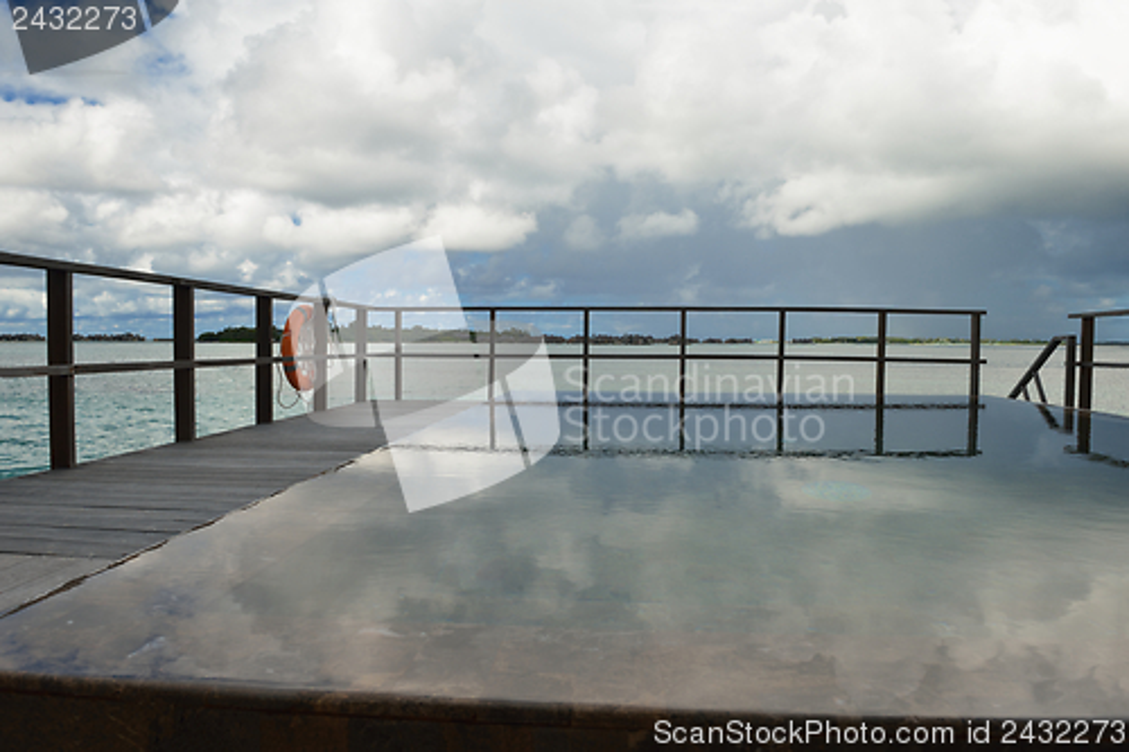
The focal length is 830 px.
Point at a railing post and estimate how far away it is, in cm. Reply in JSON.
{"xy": [62, 360], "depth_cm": 426.6}
